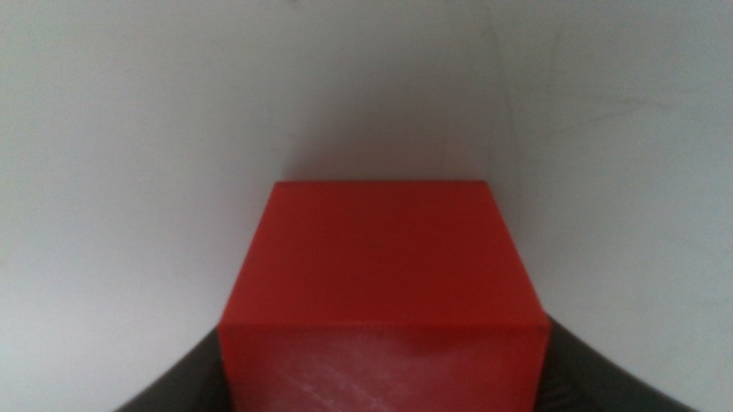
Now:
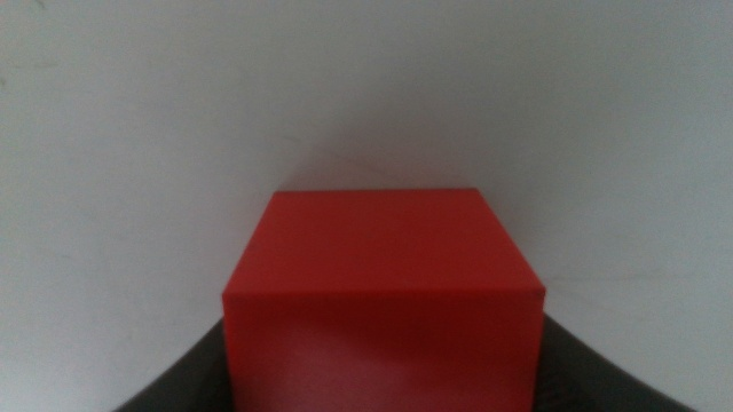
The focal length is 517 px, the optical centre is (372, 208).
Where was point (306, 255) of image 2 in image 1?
moved
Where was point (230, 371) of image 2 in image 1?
on the gripper
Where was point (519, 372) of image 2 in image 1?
on the gripper
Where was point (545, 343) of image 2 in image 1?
on the gripper
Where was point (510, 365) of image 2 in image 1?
on the gripper
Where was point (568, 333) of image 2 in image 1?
on the gripper
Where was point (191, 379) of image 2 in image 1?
on the gripper
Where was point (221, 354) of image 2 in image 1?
on the gripper
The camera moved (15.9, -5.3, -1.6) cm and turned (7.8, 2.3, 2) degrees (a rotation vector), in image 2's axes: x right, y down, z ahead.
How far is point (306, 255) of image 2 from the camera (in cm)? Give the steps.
In image 1: it moved, so can't triangulate
Depth by eye ≈ 9.2 cm
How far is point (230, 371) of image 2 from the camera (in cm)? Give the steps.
In image 1: it moves with the camera, so can't triangulate
Depth by eye ≈ 8.9 cm
